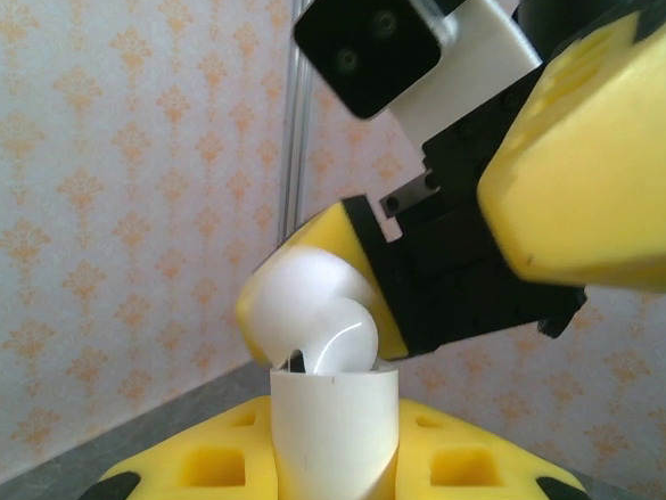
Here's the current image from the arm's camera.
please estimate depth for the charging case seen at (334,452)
0.061 m
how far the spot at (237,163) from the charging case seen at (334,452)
0.777 m
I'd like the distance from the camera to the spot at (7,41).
0.481 m
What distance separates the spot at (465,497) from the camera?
0.056 m
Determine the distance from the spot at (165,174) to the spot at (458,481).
0.685 m
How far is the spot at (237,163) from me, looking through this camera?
0.797 m
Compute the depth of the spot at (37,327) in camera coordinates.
0.556 m
